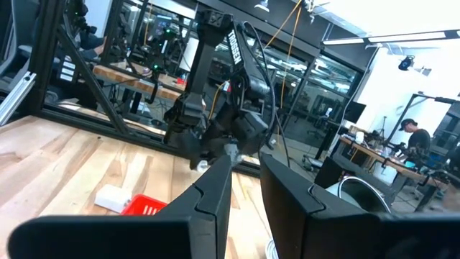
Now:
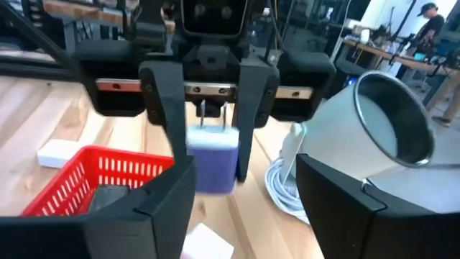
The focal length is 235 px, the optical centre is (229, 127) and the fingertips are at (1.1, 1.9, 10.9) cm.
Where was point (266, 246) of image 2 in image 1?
out of view
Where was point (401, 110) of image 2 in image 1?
[374, 208]
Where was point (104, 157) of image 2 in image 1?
[149, 205]
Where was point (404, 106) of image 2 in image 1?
[375, 204]
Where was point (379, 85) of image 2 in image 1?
[358, 187]
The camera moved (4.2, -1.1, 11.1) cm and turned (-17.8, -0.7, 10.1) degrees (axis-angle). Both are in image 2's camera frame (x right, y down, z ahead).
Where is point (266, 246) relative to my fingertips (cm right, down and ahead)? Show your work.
Same point in image 1: out of view, so can't triangulate
Estimated depth ≈ 27.3 cm
Right of the camera = (x - centre x) * depth / focal length = (266 - 229) * 27.3 / 235 = 4.3 cm
Down from the camera = (y - centre y) * depth / focal length = (246 - 127) * 27.3 / 235 = 13.8 cm
Offset = (right, down, depth) - fingertips = (4.3, 13.8, 27.3) - (1.1, 1.9, 10.9) = (3.2, 11.9, 16.4) cm
Is that point where the fingertips would close? no
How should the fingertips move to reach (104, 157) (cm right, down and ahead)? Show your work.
Same point in image 1: (149, 205)
Lens distortion: small
Without the rotation = (149, 205) rotated by (17.8, 0.7, -10.1) degrees = (165, 141)
Parallax in x = 165 - 104 = 61 px
Pixels from centre = 165 - 229 = -64 px
Depth = (focal length * move right - pixels from centre * move ahead) / parallax = (235 * 4.2 - (-64) * 11.1) / 61 = (987 - (-710.4)) / 61 = 1697.4 / 61 = 27.8 cm
Right of the camera ≈ -14.8 cm
Down from the camera ≈ 3.7 cm
Offset = (right, down, depth) - fingertips = (-14.8, 3.7, 27.8) - (1.1, 1.9, 10.9) = (-15.9, 1.8, 16.9) cm
Is that point where the fingertips would close? no
